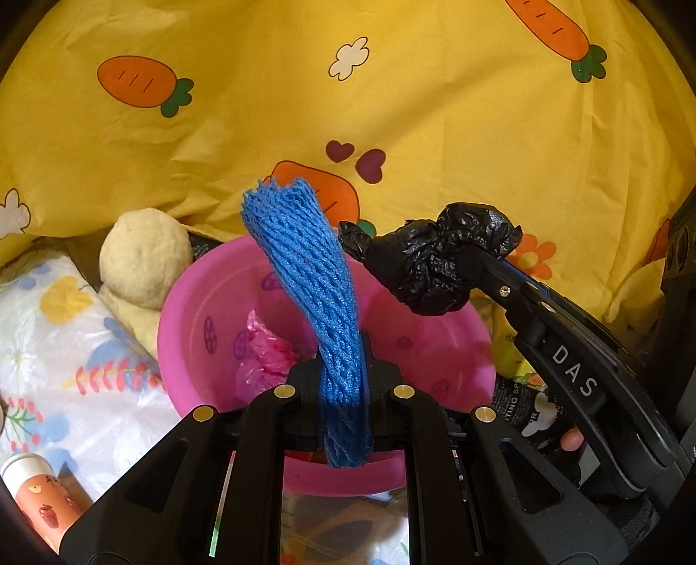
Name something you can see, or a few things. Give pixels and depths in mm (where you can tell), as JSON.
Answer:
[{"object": "round pink plastic basin", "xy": [208, 304], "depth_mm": 195}, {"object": "upright blue foam net sleeve", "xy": [304, 260]}]

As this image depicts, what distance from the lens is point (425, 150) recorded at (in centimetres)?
29.8

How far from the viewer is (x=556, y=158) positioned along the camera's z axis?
217 mm

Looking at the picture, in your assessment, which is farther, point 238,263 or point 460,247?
point 238,263

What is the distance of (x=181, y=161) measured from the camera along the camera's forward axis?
1.171 feet

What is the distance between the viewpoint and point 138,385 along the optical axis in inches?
6.06

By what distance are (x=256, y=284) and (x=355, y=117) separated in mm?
231

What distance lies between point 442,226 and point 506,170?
21.1 centimetres

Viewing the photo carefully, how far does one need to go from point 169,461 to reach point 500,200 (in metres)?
0.369

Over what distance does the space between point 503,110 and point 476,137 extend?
5.2cm

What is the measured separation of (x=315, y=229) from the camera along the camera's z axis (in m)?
0.122

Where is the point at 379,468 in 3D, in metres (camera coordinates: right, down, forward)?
(0.016, 0.086, 0.095)

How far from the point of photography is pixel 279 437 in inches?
2.38

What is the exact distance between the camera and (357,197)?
0.375 m

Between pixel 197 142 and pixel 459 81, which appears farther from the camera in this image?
pixel 197 142

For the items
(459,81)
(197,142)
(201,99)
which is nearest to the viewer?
(459,81)

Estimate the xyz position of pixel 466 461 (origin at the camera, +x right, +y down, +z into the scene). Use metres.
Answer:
(0.035, 0.053, 0.056)

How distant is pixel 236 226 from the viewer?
1.472 ft
